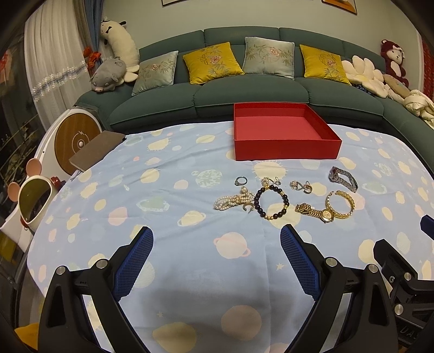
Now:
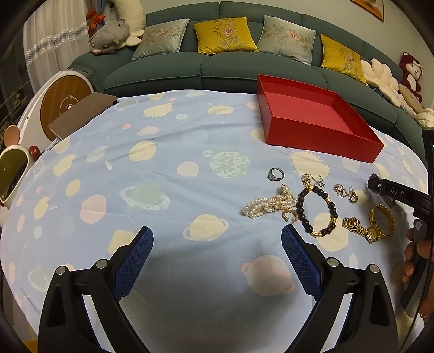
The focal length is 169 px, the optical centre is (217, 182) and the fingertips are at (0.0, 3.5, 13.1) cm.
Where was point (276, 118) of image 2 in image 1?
[239, 141]
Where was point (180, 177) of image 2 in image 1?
[176, 190]
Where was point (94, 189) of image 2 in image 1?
[117, 204]
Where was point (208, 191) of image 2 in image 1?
[194, 197]
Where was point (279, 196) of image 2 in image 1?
[239, 194]
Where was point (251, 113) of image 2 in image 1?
[227, 138]
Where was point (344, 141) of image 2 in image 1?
[304, 146]
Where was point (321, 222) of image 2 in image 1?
[275, 209]
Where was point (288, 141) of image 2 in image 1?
[253, 156]
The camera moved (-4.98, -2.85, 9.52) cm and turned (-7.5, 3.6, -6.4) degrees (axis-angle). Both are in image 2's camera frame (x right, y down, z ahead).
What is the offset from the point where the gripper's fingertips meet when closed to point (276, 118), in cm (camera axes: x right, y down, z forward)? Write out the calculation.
Match in image 1: (239, 141)
Lens distortion: too large to triangulate
Estimated depth ≈ 20.9 cm
Right of the camera ≈ 8.0 cm
Down from the camera ≈ -8.8 cm
Offset = (right, down, depth) - fingertips = (8.0, -8.8, 20.9) - (0.0, 3.5, 13.1) = (8.0, -12.3, 7.8) cm
Between the fingers? no
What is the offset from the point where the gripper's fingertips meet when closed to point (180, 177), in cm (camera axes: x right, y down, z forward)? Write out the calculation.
Match in image 1: (176, 190)
Lens distortion: too large to triangulate
Estimated depth ≈ 20.7 cm
Right of the camera ≈ -4.7 cm
Down from the camera ≈ -0.7 cm
Offset = (right, down, depth) - fingertips = (-4.7, -0.7, 20.7) - (0.0, 3.5, 13.1) = (-4.7, -4.2, 7.6) cm
Between the fingers? no
